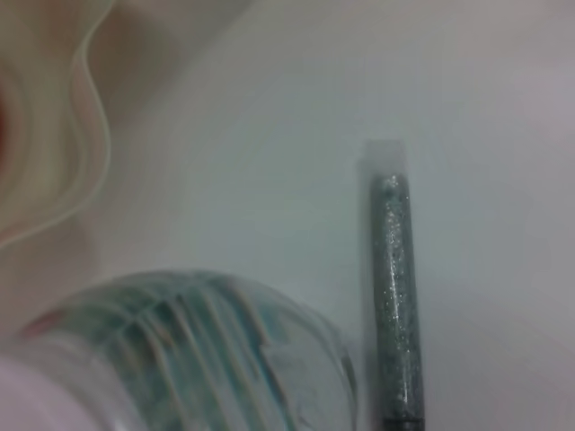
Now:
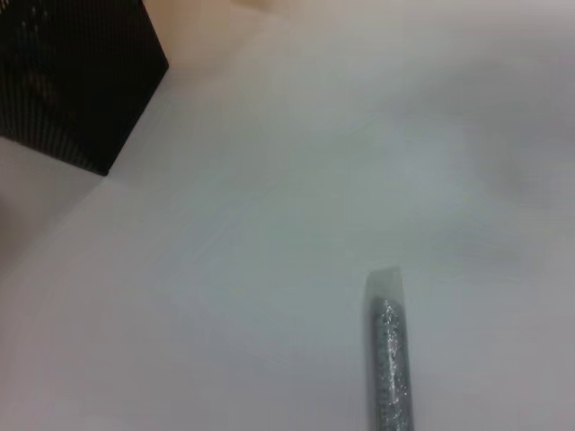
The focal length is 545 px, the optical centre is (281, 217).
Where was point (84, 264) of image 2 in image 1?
[256, 85]
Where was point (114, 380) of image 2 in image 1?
[301, 207]
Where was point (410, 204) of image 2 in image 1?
out of view
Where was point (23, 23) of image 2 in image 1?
out of view
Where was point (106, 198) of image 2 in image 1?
[276, 12]
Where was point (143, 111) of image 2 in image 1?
out of view
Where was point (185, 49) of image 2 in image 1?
out of view
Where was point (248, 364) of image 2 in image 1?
[458, 190]
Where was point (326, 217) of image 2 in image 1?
[549, 23]
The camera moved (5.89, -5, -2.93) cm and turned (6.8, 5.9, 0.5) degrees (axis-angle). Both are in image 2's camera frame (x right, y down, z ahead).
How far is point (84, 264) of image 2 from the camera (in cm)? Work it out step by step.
Same point in image 1: (256, 85)
Lens distortion: small
Without the rotation = (256, 85) rotated by (-6.8, -5.9, -0.5) degrees = (200, 151)
Parallax in x = 200 - 84 = 116 px
Pixels from centre = 200 - 281 = -81 px
Depth = (focal length * move right - pixels from centre * move ahead) / parallax = (545 * 5.89 - (-81) * (-2.93)) / 116 = (3210.05 - 237.33) / 116 = 2972.72 / 116 = 25.6 cm
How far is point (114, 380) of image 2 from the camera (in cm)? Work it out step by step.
Same point in image 1: (301, 207)
Lens distortion: small
Without the rotation = (301, 207) rotated by (-6.8, -5.9, -0.5) degrees = (245, 272)
Parallax in x = 245 - 114 = 131 px
Pixels from centre = 245 - 281 = -36 px
Depth = (focal length * move right - pixels from centre * move ahead) / parallax = (545 * 5.89 - (-36) * (-2.93)) / 131 = (3210.05 - 105.48) / 131 = 3104.57 / 131 = 23.7 cm
